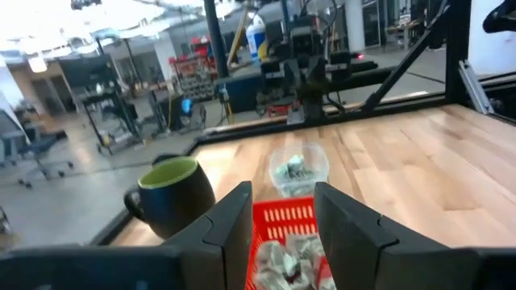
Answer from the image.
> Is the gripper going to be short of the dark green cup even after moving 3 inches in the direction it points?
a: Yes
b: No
a
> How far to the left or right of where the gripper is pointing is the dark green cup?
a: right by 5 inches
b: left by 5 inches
b
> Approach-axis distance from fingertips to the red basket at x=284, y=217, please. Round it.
7 inches
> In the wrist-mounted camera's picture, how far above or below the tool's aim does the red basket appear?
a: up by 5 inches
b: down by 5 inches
b
